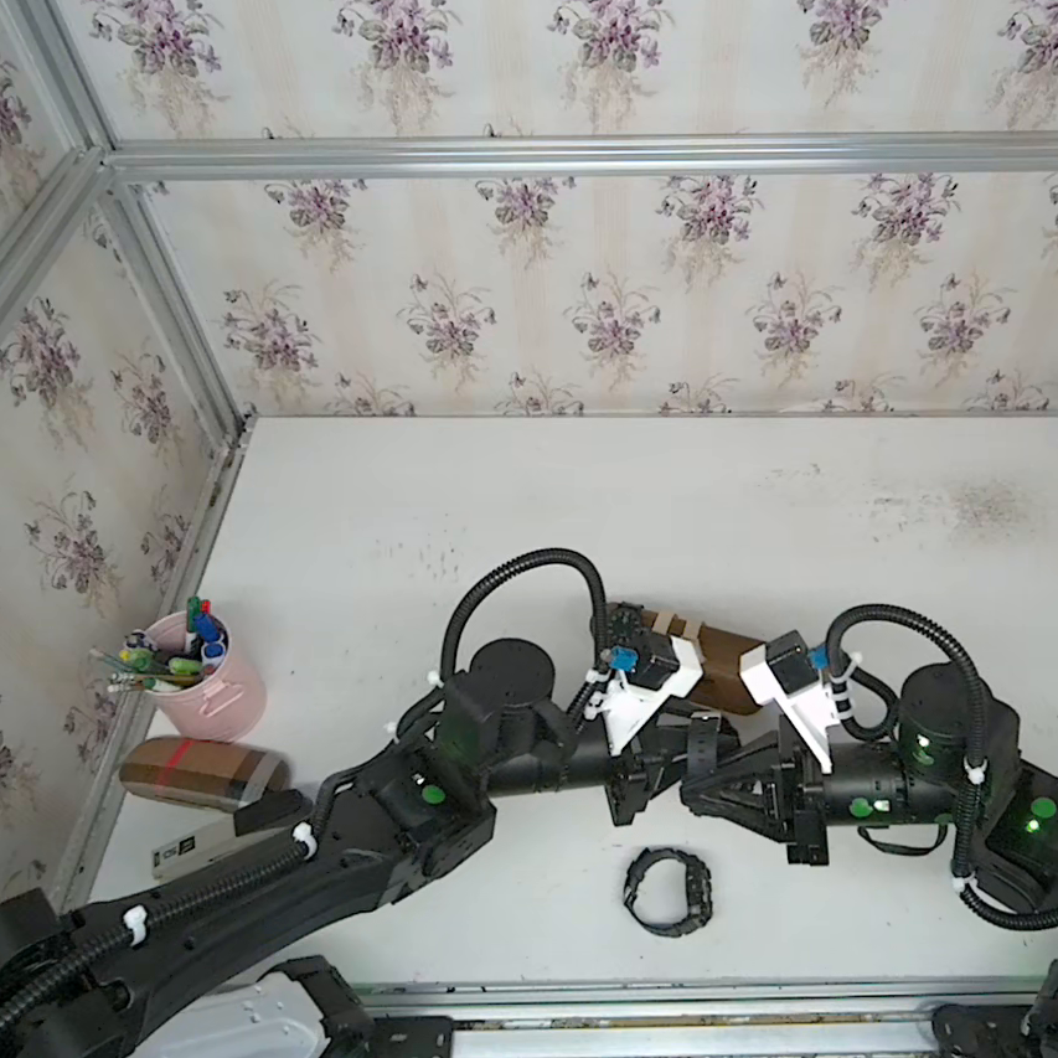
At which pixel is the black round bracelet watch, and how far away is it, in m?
(698, 908), 0.783 m
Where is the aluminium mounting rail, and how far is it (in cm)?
(822, 1053), 75.4 cm
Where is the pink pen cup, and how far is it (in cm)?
(187, 661), 83.9 cm
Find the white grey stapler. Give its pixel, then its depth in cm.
(182, 836), 84.2 cm
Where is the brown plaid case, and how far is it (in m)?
(197, 772), 0.866 m
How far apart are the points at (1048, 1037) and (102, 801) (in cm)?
90.2
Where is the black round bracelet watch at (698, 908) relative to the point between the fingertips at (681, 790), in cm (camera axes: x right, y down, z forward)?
2.1, 14.2, 12.6
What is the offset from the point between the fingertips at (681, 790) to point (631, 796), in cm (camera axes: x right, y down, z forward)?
-3.6, -0.6, -3.2
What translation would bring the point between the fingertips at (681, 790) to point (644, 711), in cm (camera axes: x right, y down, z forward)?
-2.7, -6.5, -3.1
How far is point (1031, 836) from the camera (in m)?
0.57
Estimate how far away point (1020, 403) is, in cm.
125.8
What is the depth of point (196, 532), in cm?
115.2
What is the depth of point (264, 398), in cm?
121.9
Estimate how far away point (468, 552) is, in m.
1.09
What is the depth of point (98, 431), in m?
0.97
